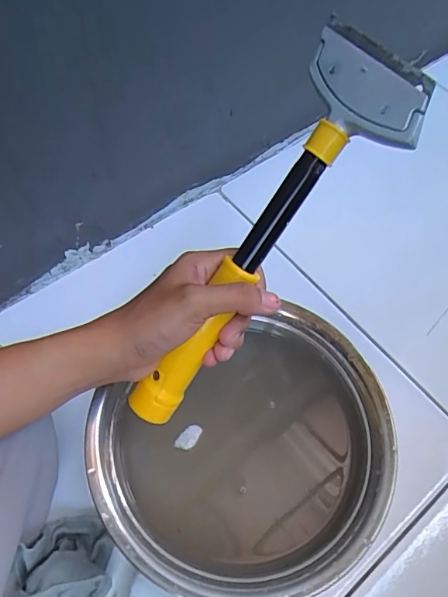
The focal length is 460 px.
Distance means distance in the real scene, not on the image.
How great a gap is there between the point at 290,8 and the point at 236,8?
0.110m

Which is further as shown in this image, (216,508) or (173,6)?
(216,508)

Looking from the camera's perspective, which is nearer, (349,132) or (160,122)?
(349,132)

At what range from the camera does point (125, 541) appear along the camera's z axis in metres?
0.326

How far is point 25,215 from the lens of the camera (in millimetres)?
418

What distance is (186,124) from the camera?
1.488 ft

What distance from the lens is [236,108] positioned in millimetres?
496

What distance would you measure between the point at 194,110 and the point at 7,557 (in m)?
0.396

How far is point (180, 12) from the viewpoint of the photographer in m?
0.290

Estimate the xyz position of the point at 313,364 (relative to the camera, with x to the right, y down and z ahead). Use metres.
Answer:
(0.114, 0.084, 0.593)

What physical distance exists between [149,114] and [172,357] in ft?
0.701

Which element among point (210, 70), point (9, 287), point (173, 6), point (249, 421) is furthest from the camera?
point (249, 421)

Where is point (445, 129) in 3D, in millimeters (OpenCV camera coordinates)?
(262, -201, 549)

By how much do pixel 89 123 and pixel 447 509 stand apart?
17.56 inches

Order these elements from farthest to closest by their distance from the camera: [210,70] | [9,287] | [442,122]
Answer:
[442,122] → [9,287] → [210,70]

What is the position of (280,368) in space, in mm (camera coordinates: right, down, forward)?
(72, 90, 596)

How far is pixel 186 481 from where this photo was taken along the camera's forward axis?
62.4cm

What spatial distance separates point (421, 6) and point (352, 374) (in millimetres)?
536

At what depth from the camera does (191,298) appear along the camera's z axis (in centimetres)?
28.5

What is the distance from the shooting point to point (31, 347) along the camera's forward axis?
29.5 centimetres

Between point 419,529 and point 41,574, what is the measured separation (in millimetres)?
305

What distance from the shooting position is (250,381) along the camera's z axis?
0.603 metres

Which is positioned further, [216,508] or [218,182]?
[216,508]
